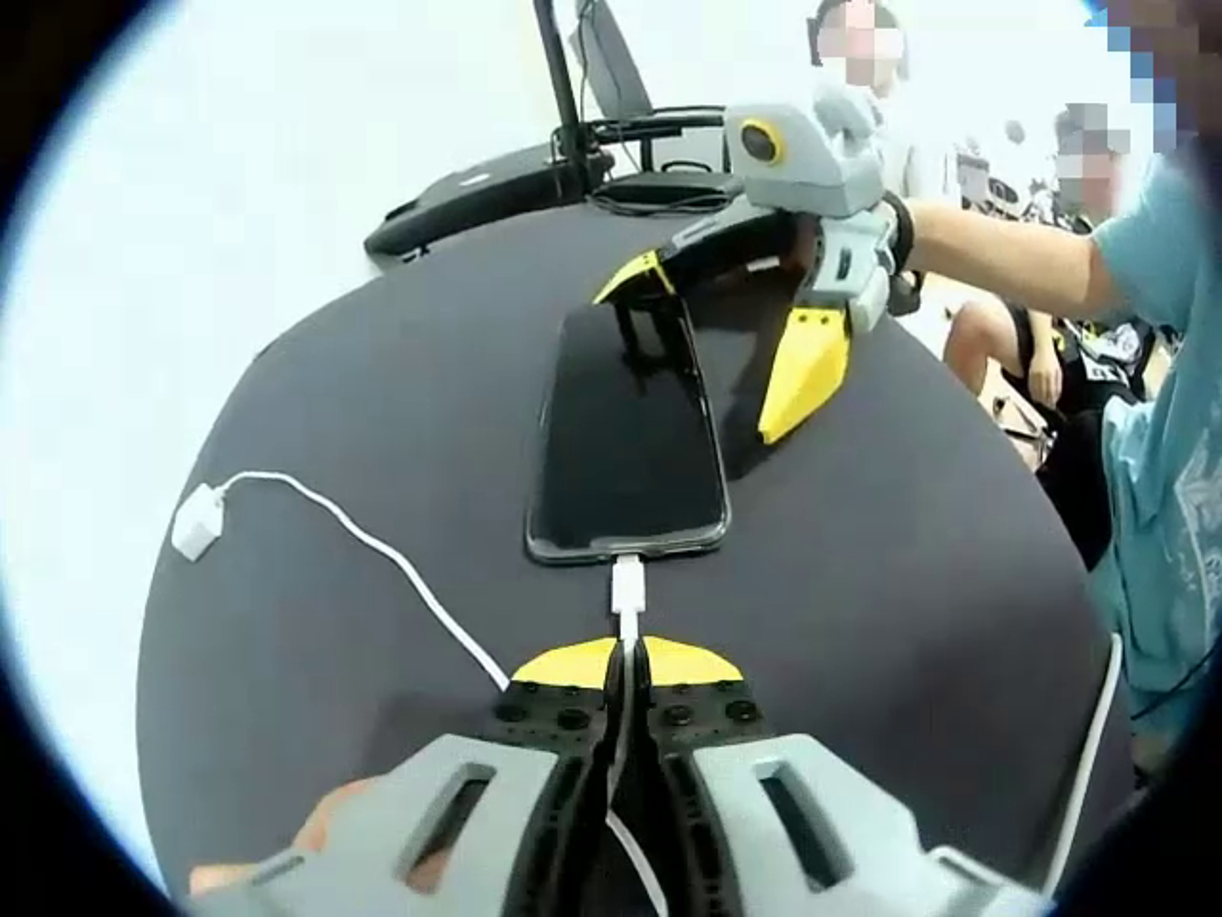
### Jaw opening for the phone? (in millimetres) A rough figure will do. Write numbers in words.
Seventy-seven millimetres.

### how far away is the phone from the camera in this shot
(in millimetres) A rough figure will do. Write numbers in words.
One hundred fifty-nine millimetres.

